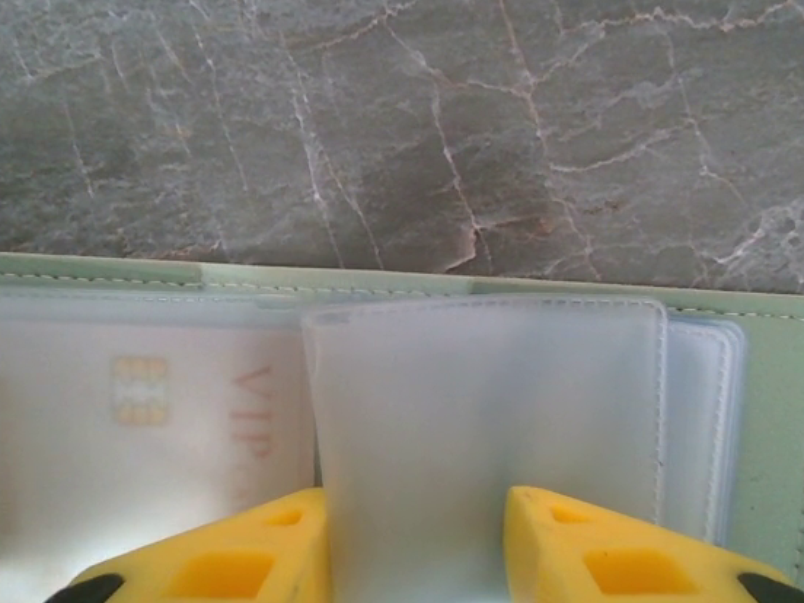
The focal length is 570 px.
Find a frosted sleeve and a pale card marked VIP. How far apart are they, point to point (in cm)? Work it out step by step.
Frosted sleeve: at (487, 420), depth ≈ 8.5 cm
Pale card marked VIP: at (144, 405), depth ≈ 9.0 cm
Gap across the image ≈ 5.4 cm
Depth gap = 9.0 - 8.5 = 0.5 cm
Straight-line distance = √(gap across the image² + depth gap²) = √(5.4² + 0.5²) = 5.4 cm
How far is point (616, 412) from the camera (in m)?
0.087
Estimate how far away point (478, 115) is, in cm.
8.8
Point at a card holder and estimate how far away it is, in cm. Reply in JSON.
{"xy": [800, 420], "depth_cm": 9.1}
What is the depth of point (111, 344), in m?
0.089
